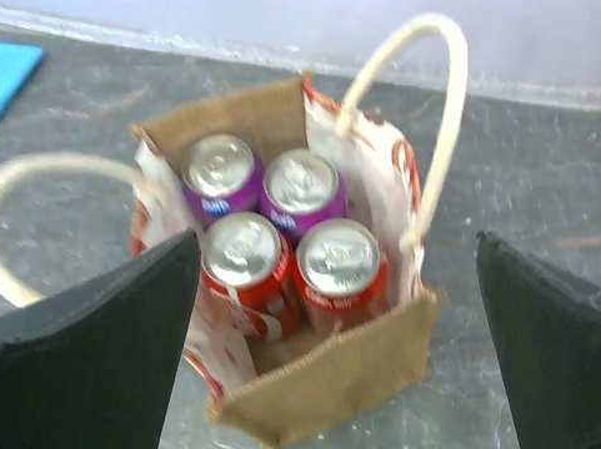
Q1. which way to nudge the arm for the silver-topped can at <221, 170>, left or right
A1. The silver-topped can at <221, 170>? left.

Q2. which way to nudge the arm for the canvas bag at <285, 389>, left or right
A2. The canvas bag at <285, 389>? left.

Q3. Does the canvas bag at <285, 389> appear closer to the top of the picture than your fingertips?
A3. No.

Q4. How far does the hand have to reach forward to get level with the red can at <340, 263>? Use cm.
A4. Approx. 8.3 cm.

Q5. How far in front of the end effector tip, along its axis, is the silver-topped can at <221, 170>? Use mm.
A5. 163 mm more.

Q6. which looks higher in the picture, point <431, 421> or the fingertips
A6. The fingertips are higher in the picture.

